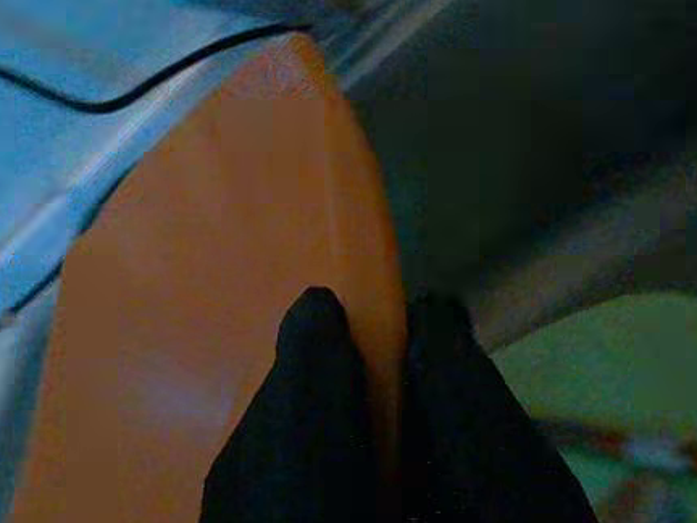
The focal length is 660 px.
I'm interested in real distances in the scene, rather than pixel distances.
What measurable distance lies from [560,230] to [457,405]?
311 mm

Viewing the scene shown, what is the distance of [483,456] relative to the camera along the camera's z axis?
0.213 feet

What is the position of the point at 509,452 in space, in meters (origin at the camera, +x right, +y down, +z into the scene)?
(0.016, 0.019, 0.066)

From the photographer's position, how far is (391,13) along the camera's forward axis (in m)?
0.320

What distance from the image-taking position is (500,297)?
14.63 inches

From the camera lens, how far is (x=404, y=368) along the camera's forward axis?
0.276 feet

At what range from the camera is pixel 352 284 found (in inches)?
3.57

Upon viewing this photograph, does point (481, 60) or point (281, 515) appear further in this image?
point (481, 60)

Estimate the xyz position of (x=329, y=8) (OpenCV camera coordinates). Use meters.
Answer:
(-0.009, -0.126, 0.323)

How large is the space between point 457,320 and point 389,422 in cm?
1.6

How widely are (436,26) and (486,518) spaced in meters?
0.278

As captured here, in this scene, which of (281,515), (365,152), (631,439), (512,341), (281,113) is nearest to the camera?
(281,515)

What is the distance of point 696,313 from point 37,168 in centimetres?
37.3

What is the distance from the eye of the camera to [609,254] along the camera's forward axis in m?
0.348

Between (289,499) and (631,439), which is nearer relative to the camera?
(289,499)

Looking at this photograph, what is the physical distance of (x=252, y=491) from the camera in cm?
6.2

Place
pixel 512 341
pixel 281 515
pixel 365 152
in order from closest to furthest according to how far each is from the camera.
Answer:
pixel 281 515
pixel 365 152
pixel 512 341

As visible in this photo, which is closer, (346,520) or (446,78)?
(346,520)

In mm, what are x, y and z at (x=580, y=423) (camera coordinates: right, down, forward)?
(106, 75, 299)

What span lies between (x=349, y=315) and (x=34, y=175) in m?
0.370

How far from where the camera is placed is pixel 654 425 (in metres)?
0.275

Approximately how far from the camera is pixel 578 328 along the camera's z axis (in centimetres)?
33.6

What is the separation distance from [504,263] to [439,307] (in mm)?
293
